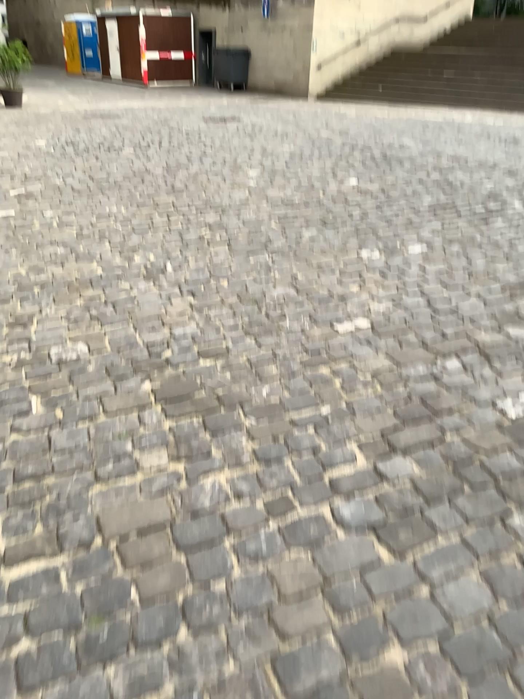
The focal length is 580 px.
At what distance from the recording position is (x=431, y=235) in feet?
14.5

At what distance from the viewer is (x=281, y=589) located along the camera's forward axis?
1.60 metres

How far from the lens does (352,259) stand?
3953 mm

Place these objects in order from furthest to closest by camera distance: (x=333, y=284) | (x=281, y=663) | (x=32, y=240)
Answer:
1. (x=32, y=240)
2. (x=333, y=284)
3. (x=281, y=663)

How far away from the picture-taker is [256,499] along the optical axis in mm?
1910

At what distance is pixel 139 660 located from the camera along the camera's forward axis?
1.42 meters

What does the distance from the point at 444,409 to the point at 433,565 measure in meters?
0.81

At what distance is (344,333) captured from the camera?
9.77ft

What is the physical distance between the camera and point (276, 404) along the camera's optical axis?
2395 mm

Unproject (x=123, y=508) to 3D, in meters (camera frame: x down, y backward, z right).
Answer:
(0.51, -1.87, -0.45)

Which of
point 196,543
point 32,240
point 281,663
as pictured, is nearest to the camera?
point 281,663

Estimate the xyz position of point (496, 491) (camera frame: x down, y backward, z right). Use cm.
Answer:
(48, -193, 77)

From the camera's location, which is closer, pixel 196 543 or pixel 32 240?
pixel 196 543

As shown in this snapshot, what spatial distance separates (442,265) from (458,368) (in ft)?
4.54

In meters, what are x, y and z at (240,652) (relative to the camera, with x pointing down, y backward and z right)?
(0.75, -1.44, -0.06)

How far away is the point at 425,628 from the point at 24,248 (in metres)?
3.58

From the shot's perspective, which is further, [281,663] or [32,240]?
[32,240]

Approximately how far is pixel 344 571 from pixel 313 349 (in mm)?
1326

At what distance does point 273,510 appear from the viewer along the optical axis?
1.87m

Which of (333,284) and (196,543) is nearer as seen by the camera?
(196,543)

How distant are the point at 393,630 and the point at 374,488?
0.53 m

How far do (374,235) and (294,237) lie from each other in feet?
2.01

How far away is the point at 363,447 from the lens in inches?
84.4
